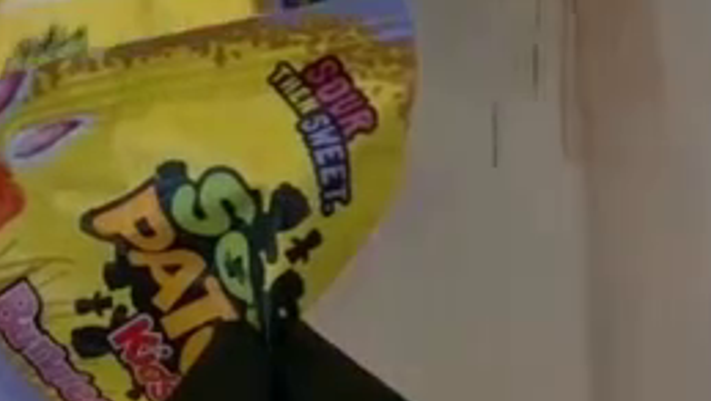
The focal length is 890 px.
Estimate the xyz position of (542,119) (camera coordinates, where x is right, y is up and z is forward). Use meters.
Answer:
(0.046, 0.021, 0.244)

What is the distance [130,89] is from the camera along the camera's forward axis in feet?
0.367

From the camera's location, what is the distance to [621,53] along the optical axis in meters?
0.247

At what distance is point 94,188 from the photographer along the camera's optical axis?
0.109 meters

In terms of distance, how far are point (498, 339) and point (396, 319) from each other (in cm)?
2.5

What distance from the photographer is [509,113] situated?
0.805 ft

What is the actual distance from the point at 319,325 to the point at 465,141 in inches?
2.41

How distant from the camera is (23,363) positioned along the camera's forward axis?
0.367 ft

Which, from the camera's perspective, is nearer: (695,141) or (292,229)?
(292,229)

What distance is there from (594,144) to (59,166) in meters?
0.164

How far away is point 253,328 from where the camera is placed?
4.00 inches

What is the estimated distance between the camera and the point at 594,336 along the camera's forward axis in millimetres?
230

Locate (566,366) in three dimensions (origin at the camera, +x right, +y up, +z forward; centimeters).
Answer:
(4.9, -4.0, 22.9)

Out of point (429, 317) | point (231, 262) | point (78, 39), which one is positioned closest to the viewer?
point (231, 262)

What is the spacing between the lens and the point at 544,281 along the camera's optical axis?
0.768ft

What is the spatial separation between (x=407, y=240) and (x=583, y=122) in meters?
0.053

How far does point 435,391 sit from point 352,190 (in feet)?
0.423

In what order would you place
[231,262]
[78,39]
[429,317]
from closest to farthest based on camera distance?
[231,262] < [78,39] < [429,317]

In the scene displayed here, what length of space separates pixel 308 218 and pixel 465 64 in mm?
148

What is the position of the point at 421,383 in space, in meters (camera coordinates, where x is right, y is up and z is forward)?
(0.015, -0.046, 0.229)

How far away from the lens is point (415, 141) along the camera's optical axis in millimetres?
245

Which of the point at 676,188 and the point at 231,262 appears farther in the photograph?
the point at 676,188

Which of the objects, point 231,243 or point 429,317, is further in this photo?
point 429,317
